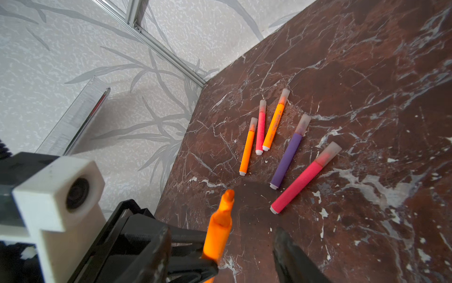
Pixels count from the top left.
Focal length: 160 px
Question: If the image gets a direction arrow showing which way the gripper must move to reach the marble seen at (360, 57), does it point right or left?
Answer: right

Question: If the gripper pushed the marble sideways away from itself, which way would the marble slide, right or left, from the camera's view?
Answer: right

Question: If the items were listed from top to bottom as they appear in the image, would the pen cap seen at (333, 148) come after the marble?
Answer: yes

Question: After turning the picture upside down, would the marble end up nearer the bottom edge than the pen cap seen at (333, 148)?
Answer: yes

